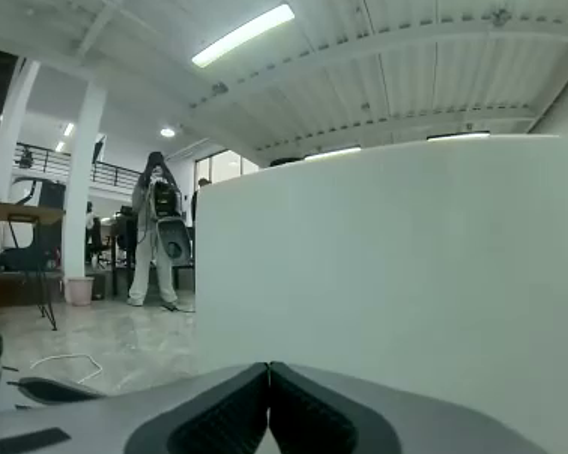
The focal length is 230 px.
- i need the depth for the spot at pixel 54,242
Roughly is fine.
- 1.9 m
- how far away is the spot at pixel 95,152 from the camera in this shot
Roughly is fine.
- 2.7 m
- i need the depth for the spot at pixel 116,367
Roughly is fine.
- 0.7 m
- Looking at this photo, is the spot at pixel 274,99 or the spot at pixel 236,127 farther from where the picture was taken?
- the spot at pixel 236,127
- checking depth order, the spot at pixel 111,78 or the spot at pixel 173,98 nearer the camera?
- the spot at pixel 111,78
